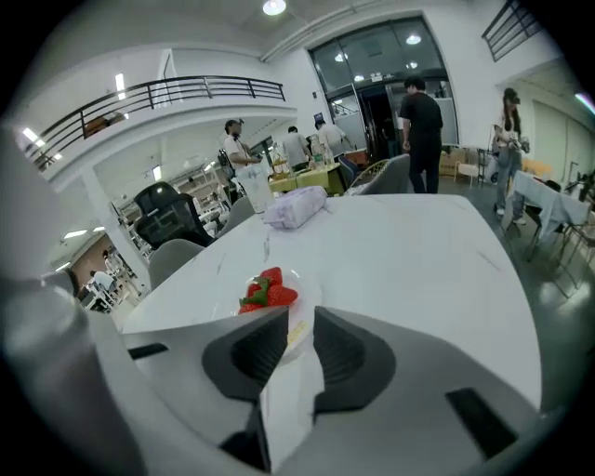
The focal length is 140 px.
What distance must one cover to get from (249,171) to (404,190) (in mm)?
716

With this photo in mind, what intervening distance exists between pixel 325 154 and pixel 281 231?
134.6 centimetres

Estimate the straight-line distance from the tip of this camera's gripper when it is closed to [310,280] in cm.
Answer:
9.9

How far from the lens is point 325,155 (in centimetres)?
135.3

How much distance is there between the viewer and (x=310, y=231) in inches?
12.90

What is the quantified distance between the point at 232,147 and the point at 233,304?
2.11 m

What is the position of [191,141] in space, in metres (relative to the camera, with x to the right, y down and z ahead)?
(-2.830, -2.499, 2.659)

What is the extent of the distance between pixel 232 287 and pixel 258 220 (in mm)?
318

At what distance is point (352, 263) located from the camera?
0.671 ft

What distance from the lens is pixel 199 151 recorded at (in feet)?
10.97

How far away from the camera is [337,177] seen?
1720mm

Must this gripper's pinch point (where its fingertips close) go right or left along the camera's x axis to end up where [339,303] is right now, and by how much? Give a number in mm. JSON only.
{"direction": "right", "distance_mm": 54}

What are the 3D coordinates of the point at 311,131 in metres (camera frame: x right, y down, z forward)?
(0.376, -3.553, 4.013)

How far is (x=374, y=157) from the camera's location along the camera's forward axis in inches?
145.70

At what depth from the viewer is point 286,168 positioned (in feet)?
6.00

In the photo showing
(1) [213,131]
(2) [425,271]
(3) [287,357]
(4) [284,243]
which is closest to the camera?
(3) [287,357]

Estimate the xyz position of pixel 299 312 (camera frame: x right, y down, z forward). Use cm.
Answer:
(-0.1, 9.2, 16.2)

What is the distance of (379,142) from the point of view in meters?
3.38

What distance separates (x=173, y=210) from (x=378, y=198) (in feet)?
3.90

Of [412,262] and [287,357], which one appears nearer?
[287,357]

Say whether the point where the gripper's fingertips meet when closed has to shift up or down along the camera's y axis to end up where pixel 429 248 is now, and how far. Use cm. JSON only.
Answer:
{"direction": "up", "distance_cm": 3.7}

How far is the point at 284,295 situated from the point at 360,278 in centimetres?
10.2

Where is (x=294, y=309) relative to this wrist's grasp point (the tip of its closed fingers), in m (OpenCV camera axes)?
(-0.001, 0.038, 0.062)

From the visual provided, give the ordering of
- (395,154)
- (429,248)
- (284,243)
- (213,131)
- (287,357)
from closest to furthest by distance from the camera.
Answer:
(287,357) < (429,248) < (284,243) < (213,131) < (395,154)

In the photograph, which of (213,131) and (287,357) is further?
(213,131)

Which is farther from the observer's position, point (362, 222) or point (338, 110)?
point (338, 110)

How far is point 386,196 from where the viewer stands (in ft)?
1.20
